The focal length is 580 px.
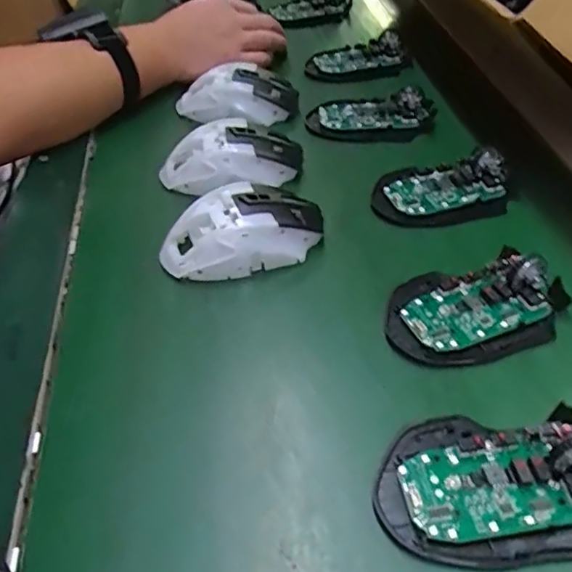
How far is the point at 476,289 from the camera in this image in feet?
1.184

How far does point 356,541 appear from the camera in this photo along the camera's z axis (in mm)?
263

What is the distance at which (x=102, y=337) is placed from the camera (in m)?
0.354

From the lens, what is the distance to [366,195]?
1.447ft

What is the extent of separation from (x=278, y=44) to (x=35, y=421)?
1.561 feet

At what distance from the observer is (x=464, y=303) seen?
354mm

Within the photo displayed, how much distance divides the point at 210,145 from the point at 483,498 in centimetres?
31.9

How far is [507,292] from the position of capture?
0.355 meters

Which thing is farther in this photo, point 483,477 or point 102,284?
point 102,284

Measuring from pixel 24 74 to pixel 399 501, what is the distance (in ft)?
1.250

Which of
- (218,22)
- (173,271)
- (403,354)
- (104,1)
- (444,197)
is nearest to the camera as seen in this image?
(403,354)

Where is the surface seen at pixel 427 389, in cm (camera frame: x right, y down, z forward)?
(7.7, 5.7, 31.6)

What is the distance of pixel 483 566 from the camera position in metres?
0.250

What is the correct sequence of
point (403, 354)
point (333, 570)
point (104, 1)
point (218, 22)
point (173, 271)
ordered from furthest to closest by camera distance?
1. point (104, 1)
2. point (218, 22)
3. point (173, 271)
4. point (403, 354)
5. point (333, 570)

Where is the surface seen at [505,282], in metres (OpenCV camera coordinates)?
(0.136, -0.002, 0.357)

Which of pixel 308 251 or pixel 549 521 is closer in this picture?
pixel 549 521

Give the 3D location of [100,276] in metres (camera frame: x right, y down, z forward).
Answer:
(-0.125, -0.006, 0.387)

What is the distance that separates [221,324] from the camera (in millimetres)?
360

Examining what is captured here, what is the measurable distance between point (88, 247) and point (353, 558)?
27.6cm

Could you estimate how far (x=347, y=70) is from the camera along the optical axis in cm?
58.9

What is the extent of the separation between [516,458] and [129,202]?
31.3cm

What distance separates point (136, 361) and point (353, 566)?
16.7 centimetres

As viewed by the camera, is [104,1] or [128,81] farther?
[104,1]
